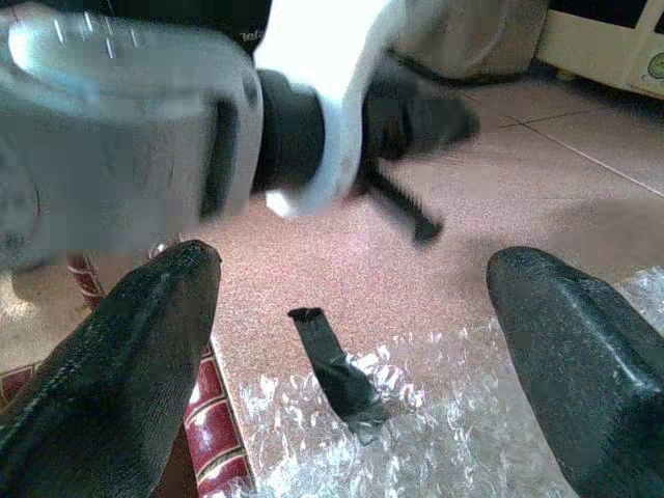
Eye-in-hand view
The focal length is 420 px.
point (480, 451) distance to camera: 11.6 centimeters
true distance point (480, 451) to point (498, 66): 37.3 centimeters
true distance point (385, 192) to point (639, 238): 16.8 centimeters
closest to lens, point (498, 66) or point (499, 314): point (499, 314)
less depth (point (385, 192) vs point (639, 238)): point (385, 192)
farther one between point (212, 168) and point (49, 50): point (212, 168)
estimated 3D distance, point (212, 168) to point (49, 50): 4.2 centimeters
